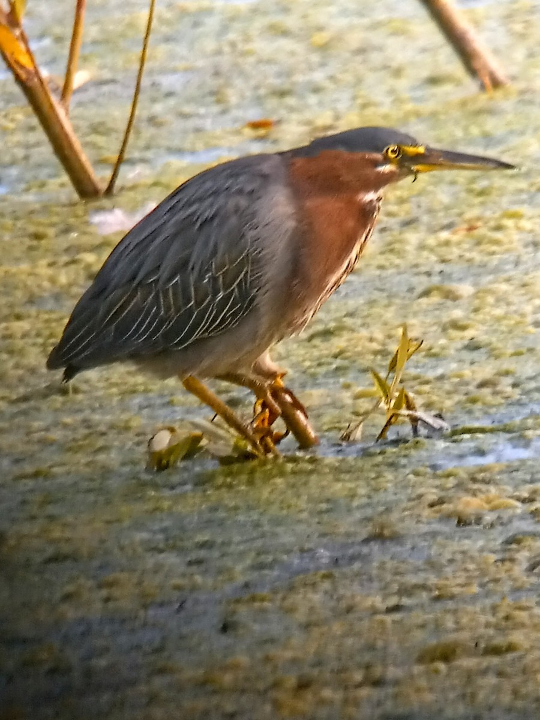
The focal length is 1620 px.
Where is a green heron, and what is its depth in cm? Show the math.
Position in the image: (245, 267)
Opposite edges: (65, 379), (414, 141)
Apparent size = sqrt((414 - 65)**2 + (379 - 141)**2) = 422 px
Real size ~ 25.0 cm
Distance = focal length * real size / apparent size = 1620 * 25.0 / 422 = 96.0 cm
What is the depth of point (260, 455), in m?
0.950
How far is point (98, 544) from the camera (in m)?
0.810
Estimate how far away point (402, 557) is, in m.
0.783
